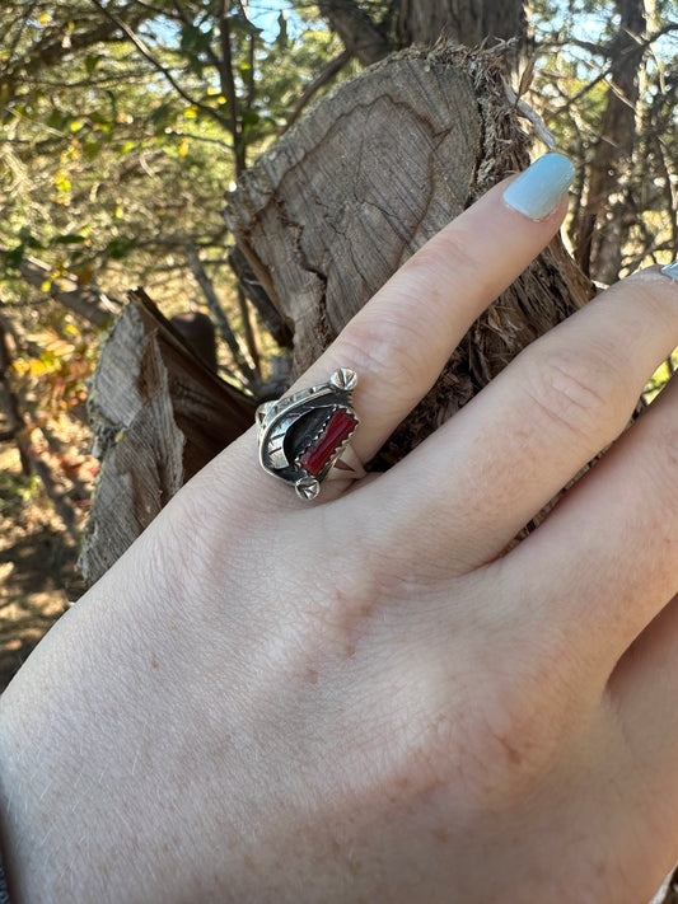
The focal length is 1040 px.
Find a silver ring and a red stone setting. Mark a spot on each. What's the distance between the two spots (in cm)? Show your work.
Silver ring: pixel (311, 435), depth ≈ 16.3 cm
Red stone setting: pixel (328, 441), depth ≈ 16.3 cm
Offset in the image plane ≈ 0.3 cm
Depth offset = 16.3 - 16.3 = 0.0 cm
Distance = √(offset in the image plane² + depth offset²) = √(0.3² + 0.0²) = 0.3 cm
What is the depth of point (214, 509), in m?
0.172
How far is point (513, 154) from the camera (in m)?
0.172
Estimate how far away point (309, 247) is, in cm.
19.0
